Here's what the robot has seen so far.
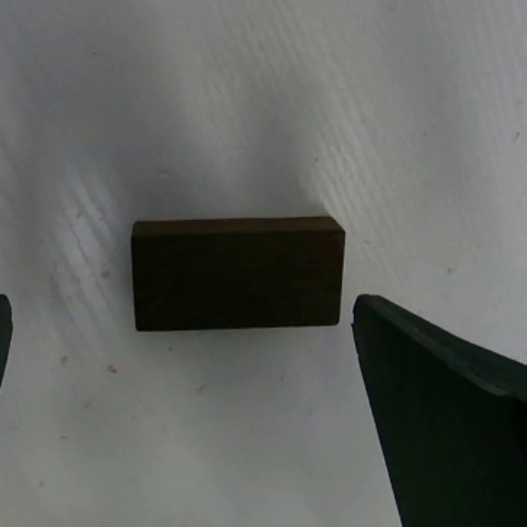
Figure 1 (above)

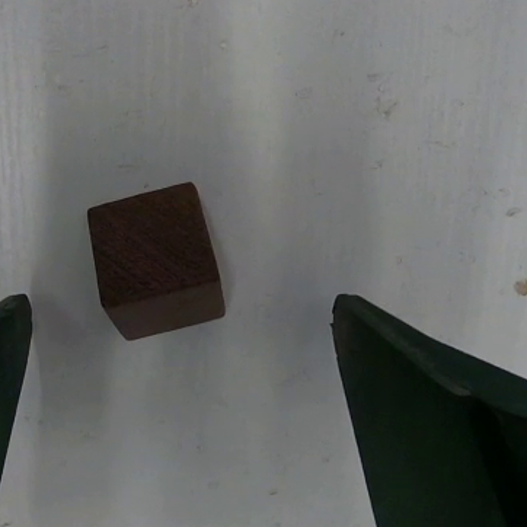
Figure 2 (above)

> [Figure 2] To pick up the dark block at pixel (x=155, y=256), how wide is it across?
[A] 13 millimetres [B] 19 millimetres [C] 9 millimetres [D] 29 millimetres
D
